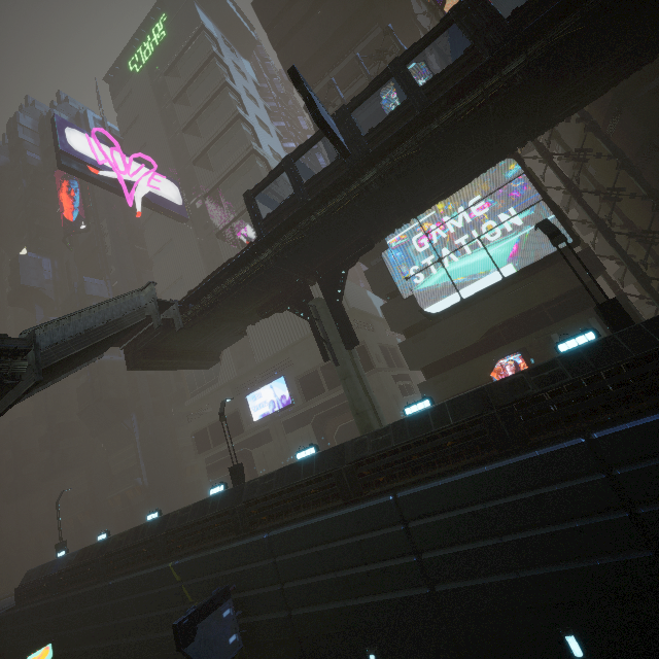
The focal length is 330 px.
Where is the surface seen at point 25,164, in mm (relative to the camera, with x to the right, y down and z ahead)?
(-57195, -31066, 61938)

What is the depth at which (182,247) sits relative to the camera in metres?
42.4

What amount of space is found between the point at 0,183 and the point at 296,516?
309 feet

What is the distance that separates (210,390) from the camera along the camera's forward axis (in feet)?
122

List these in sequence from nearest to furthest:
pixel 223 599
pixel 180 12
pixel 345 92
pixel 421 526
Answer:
pixel 421 526 < pixel 223 599 < pixel 345 92 < pixel 180 12

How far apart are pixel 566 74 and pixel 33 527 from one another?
80258 millimetres

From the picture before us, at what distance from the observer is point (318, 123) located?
11.8 meters

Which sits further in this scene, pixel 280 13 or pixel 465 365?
pixel 280 13

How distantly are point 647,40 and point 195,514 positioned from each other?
2772 centimetres

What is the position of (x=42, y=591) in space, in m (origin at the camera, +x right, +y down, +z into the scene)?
(-19.84, 18.13, 22.80)

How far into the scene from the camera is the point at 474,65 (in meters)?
12.1

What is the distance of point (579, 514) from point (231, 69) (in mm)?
59122

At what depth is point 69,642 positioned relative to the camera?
767 inches

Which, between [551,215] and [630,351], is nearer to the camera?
[630,351]

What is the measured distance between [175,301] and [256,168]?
25851 millimetres

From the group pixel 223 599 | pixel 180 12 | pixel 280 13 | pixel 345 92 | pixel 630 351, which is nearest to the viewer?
pixel 630 351

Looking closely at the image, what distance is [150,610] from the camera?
16438 millimetres

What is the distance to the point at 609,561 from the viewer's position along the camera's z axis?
843 cm

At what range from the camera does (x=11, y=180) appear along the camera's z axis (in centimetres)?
6444

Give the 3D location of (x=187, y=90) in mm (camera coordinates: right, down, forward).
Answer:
(-19927, -33694, 46375)

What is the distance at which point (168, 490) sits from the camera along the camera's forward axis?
39.8 meters

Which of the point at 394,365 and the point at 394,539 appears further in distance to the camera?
the point at 394,365

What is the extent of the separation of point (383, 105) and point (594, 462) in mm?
24544
